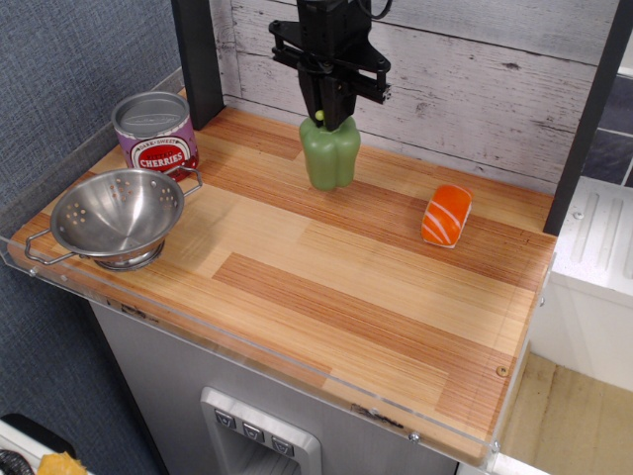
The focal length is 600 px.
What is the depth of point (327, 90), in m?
0.42
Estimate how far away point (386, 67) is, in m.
0.39
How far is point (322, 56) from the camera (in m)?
0.41
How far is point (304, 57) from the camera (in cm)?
43.1
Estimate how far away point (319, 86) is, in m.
0.45
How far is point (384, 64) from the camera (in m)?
0.39
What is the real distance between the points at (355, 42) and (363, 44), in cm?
0.6
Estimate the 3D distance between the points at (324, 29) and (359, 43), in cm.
3.3
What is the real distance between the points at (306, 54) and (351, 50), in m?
0.04
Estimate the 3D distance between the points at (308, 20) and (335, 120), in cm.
7.6
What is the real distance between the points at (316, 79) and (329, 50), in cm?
3.7
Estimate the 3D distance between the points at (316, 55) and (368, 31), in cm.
4.4
